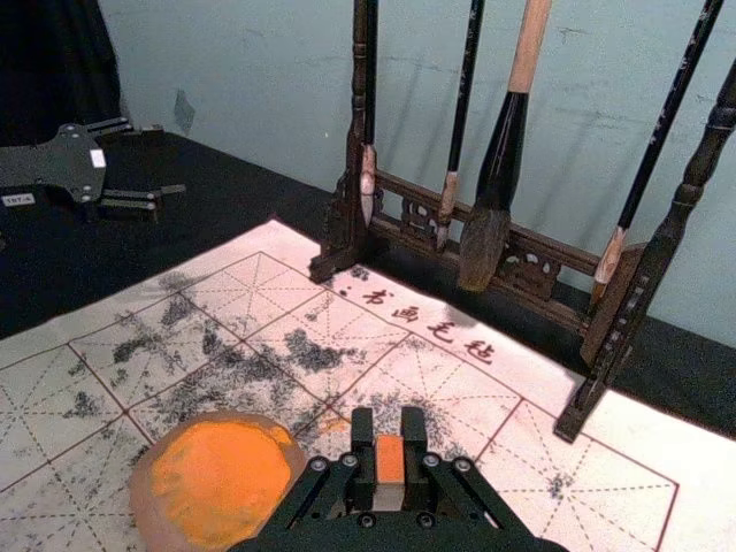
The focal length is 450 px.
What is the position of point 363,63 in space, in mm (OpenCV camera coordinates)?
(-1, -167, 354)

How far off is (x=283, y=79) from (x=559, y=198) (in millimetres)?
375

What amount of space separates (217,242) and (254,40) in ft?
0.932

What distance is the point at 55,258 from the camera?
1.514ft

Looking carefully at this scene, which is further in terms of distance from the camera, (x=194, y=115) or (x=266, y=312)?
(x=194, y=115)

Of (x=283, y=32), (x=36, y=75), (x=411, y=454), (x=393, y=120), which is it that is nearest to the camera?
(x=411, y=454)

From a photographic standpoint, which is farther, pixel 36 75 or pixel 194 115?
pixel 36 75

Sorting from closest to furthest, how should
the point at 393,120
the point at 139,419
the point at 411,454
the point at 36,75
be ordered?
the point at 411,454 → the point at 139,419 → the point at 393,120 → the point at 36,75

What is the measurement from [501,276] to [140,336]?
29.5 cm

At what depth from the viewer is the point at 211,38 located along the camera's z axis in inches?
25.13

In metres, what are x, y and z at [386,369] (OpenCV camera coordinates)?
(0.016, 0.070, 0.341)

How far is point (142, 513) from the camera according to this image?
0.242 m

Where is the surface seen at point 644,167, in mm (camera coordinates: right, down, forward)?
(146, -57, 235)

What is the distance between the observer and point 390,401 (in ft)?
1.046

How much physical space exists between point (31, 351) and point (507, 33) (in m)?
0.471

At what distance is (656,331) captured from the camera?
382 millimetres

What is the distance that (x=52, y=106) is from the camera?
2.737 feet

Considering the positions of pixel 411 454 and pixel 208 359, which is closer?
pixel 411 454

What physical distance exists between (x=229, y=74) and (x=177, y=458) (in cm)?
55.5

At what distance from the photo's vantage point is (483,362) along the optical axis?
1.143 feet

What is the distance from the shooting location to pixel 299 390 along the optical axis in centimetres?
32.8

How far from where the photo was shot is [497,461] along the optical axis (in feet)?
0.925

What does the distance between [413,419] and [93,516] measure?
0.214m
